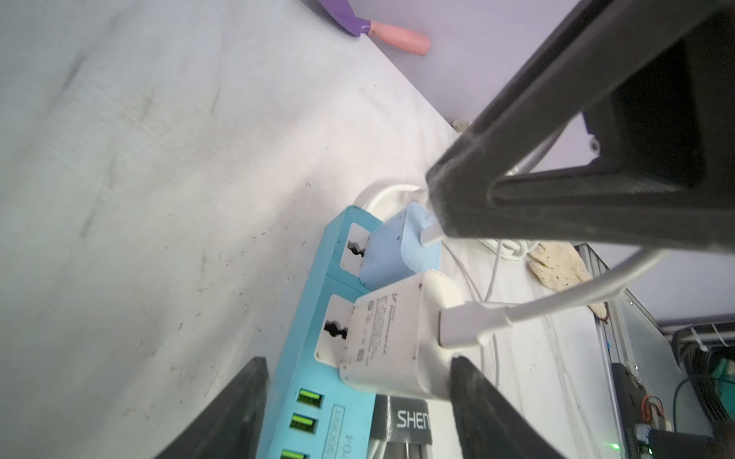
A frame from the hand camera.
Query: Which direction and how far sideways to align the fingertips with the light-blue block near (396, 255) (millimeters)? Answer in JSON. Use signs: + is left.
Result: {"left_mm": -20}
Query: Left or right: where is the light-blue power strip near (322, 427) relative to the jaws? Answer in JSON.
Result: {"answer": "left"}
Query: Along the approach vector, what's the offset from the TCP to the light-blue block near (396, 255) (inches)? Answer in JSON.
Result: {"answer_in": 2.6}
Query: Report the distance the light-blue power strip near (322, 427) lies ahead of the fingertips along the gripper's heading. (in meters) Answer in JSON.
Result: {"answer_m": 0.007}
